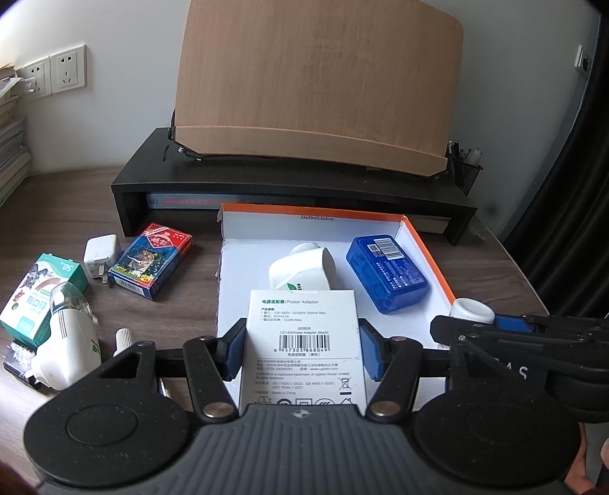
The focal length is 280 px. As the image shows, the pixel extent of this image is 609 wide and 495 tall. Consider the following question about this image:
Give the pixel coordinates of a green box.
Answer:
(38,293)

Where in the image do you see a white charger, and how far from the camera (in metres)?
(101, 256), 0.245 metres

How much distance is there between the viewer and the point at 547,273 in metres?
0.573

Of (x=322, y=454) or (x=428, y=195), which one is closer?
(x=322, y=454)

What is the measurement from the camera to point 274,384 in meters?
0.117

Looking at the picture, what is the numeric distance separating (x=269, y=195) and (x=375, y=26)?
0.897ft

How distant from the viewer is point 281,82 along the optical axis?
0.299 metres

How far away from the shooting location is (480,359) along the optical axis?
0.259ft

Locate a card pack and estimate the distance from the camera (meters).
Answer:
(150, 261), 0.266 meters

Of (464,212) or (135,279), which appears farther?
(464,212)

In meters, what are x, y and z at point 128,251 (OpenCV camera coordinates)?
(-0.190, -0.009, 0.268)

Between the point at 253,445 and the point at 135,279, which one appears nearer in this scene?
the point at 253,445

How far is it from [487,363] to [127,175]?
357mm

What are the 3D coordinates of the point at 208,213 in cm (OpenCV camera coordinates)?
(-12.8, -6.3, 36.7)

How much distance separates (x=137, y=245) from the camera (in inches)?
10.91

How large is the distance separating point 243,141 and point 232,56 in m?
0.113

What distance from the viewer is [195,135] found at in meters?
0.300

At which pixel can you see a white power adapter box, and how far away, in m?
[305, 343], 0.131 m

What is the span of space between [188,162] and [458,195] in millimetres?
386

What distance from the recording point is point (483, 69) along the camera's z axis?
0.395 metres

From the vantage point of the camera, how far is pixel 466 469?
0.035 m
